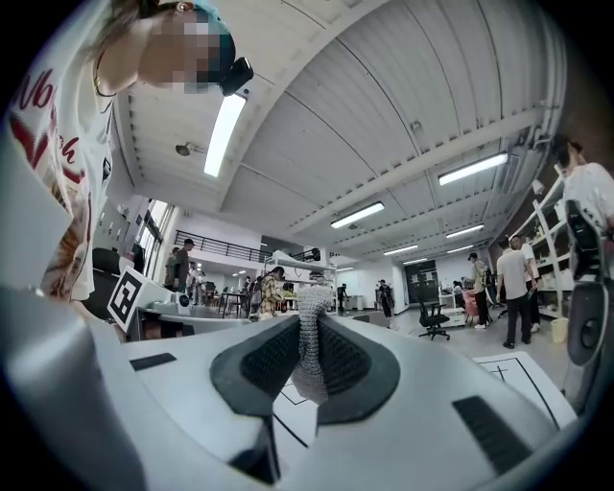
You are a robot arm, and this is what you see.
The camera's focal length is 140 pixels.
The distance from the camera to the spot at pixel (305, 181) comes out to 2.46 m.
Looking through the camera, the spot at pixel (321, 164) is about 2.09 m away.
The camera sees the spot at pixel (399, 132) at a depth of 1.44 m.
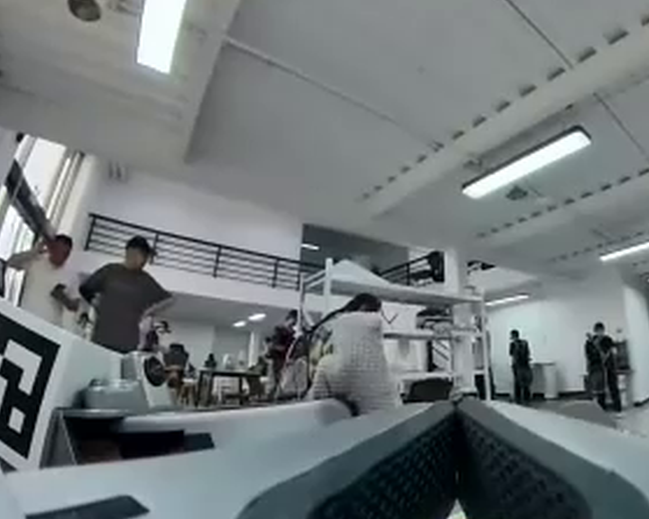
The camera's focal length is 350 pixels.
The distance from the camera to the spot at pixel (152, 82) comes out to 2.61 m.
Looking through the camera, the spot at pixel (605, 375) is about 3.82 m away.
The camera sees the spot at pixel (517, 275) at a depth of 4.47 m.
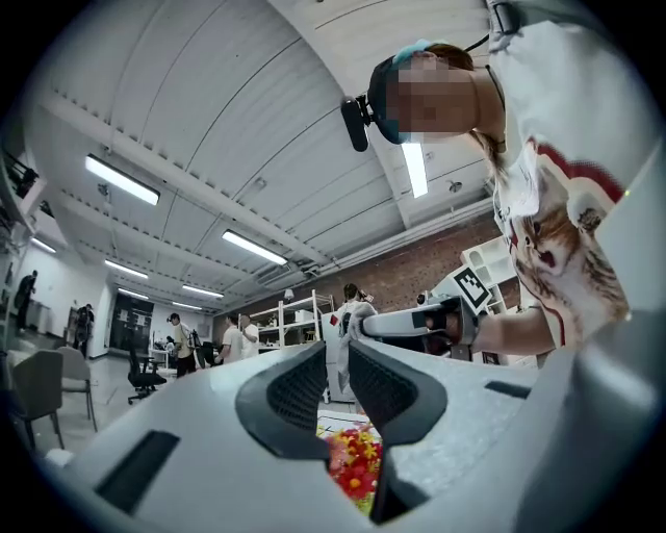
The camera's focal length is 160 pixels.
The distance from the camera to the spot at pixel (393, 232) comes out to 3.22 m.
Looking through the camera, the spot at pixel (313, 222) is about 2.68 m away.
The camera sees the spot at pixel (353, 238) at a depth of 3.27 m.
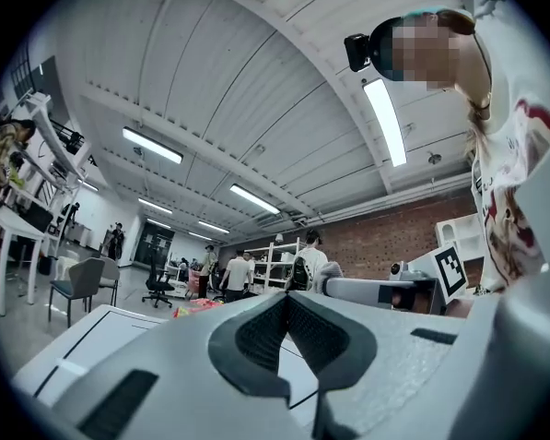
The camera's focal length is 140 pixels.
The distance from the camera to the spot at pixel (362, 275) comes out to 2.39 m.
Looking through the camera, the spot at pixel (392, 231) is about 2.22 m away.
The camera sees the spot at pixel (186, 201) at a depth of 4.39 m.
